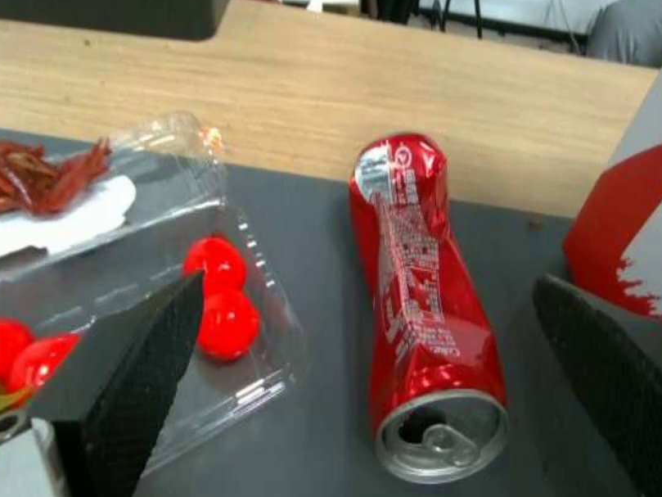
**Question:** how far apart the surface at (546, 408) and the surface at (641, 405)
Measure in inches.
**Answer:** Roughly 5.5 inches.

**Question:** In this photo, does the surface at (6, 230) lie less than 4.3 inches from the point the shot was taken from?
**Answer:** Nope.

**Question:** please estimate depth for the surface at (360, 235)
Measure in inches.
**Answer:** Roughly 9.0 inches.

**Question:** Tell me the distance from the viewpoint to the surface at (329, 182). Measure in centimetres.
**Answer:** Roughly 29.0 centimetres.

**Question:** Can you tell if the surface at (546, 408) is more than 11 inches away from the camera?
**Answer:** Nope.

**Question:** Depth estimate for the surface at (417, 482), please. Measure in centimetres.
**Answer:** Roughly 17.9 centimetres.

